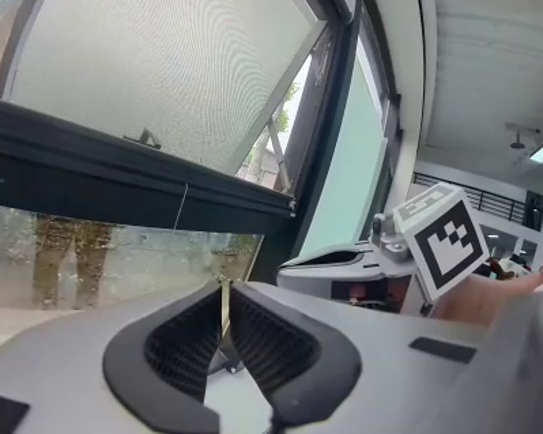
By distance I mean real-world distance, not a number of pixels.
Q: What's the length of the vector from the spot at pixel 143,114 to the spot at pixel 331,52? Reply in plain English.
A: Roughly 69.1 centimetres.
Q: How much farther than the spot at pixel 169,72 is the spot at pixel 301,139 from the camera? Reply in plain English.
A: I'd say 25.1 centimetres.
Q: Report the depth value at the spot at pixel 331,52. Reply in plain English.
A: About 61.7 centimetres from the camera.
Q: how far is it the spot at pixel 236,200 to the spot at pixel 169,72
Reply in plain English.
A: Around 40.8 centimetres, point to point.
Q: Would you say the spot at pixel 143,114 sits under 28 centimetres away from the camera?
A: no
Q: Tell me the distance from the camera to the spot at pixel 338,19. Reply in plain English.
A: Somewhere near 56.7 centimetres.
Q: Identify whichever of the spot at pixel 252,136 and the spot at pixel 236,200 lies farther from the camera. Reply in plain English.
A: The spot at pixel 252,136, it's more distant.
